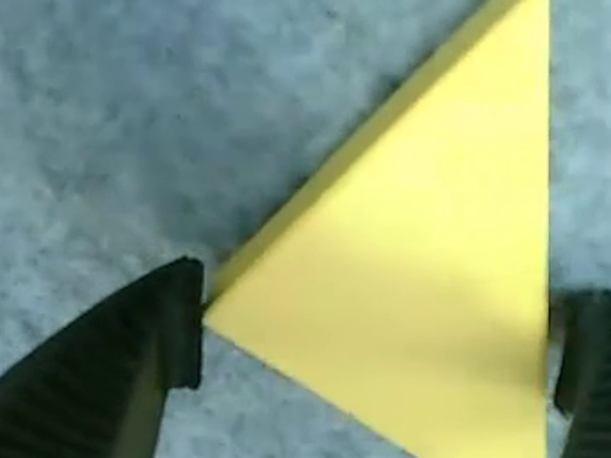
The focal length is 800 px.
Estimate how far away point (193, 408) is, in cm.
15.0
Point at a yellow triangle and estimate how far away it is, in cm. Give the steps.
Position in the image: (391, 287)
Opposite edges: (252, 241), (546, 243)
Apparent size = √((546 − 252)² + (243 − 241)²) = 294 px
Real size ≈ 4.0 cm
Distance = focal length × real size ÷ apparent size = 800 × 4.0 ÷ 294 = 10.9 cm
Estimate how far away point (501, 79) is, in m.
0.092
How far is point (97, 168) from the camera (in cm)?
12.2
